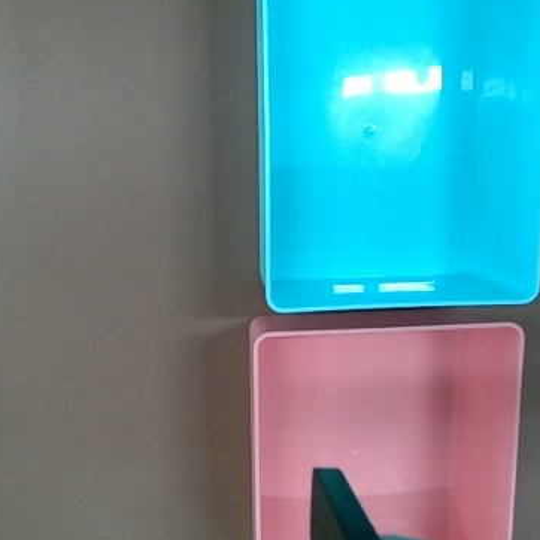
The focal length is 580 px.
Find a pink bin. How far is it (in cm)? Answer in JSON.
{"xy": [409, 406], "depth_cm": 61.4}
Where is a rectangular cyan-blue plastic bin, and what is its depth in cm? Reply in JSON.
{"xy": [409, 23], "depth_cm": 55.9}
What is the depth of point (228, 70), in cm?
56.3
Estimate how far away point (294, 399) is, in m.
0.61
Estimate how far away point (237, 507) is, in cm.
62.8
